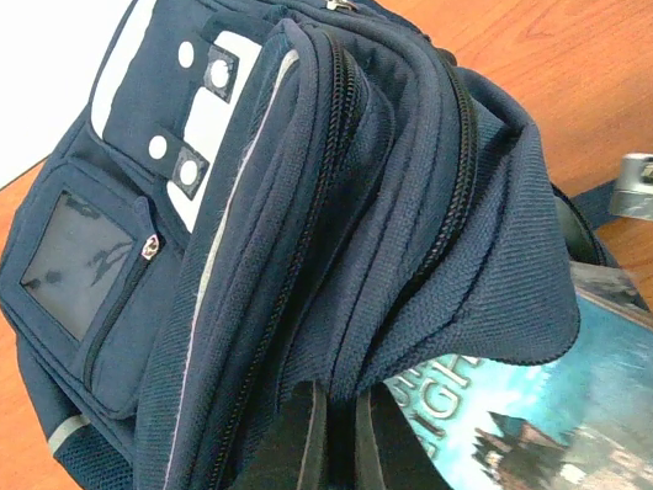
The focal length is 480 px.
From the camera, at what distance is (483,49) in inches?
14.56

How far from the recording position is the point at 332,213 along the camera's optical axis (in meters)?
0.102

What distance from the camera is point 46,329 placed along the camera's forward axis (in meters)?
0.340

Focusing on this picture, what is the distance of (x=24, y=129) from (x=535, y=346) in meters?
0.576

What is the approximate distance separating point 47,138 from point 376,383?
0.575 metres

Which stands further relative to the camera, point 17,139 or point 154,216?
point 17,139

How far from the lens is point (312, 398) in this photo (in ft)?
0.273

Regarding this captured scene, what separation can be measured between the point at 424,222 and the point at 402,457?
1.74 inches

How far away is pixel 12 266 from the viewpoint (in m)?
0.355

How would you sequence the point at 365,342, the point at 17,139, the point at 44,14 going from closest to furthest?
the point at 365,342 < the point at 44,14 < the point at 17,139

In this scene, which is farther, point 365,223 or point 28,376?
point 28,376

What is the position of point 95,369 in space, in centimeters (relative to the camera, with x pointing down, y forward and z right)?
(8.4, 32.7, -15.5)

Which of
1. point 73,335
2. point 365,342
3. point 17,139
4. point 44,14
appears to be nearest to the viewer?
point 365,342

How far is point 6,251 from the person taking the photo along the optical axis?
14.17 inches

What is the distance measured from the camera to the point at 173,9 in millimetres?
319

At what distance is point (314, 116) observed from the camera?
0.313 ft

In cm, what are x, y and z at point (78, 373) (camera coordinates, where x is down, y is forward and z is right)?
(8.7, 33.0, -16.8)

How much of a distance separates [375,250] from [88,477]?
332mm

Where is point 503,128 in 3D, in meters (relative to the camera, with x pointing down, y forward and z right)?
(-0.028, 0.113, 0.042)

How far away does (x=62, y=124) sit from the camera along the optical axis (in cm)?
53.5

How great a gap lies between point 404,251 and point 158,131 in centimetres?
29.5

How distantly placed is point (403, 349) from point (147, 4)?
335mm

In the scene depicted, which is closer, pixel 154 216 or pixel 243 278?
pixel 243 278
